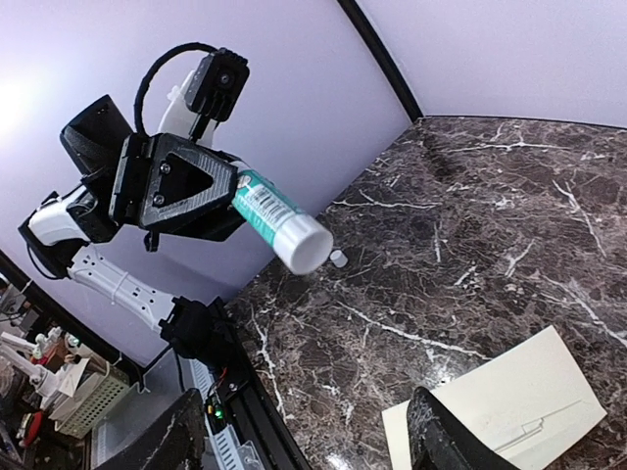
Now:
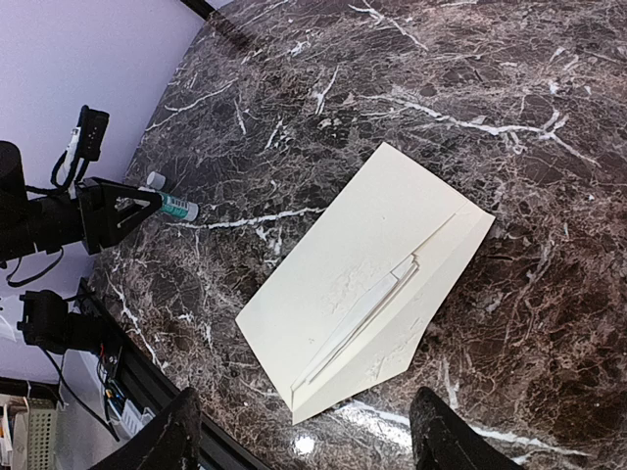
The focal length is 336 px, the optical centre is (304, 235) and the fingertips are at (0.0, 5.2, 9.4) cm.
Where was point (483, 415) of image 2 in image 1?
out of view
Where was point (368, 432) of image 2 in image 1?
out of view
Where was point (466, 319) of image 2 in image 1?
out of view
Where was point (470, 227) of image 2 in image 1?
[587, 413]
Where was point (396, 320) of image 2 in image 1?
[514, 459]
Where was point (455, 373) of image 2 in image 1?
out of view
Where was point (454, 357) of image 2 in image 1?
out of view
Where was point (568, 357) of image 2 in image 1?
out of view
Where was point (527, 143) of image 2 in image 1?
out of view
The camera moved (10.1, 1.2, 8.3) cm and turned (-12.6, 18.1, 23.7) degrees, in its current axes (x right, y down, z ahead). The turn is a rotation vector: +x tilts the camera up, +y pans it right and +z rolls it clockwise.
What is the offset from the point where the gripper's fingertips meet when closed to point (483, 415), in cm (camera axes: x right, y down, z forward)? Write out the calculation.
In image 1: out of view, so can't triangulate
Depth ≈ 17.5 cm
Right of the camera ≈ 11.6 cm
Down from the camera ≈ 11.7 cm
From the fingertips = (right, down, depth) - fingertips = (11.6, 11.7, 17.5) - (0.0, 5.2, 9.4) = (11.6, 6.5, 8.1) cm
If I closed now, would that point be between the fingertips? no
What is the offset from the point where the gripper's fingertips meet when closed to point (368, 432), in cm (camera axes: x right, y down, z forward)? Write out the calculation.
In image 1: out of view, so can't triangulate
Depth ≈ 21.5 cm
Right of the camera ≈ 4.7 cm
Down from the camera ≈ 14.5 cm
From the fingertips = (right, down, depth) - fingertips = (4.7, 14.5, 21.5) - (0.0, 5.2, 9.4) = (4.7, 9.3, 12.1) cm
If I closed now, would that point be between the fingertips? no
